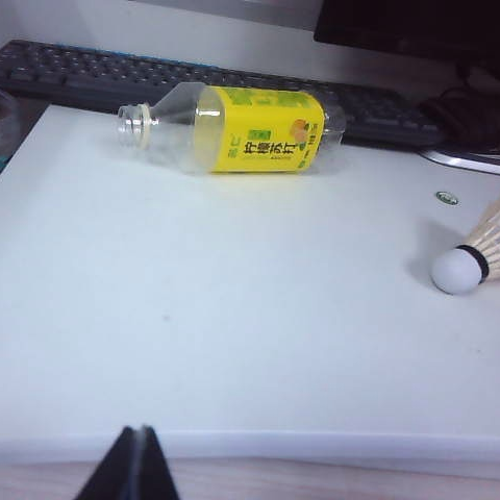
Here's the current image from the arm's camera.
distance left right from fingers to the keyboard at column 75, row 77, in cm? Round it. 10 left
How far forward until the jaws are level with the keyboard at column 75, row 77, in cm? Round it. 40
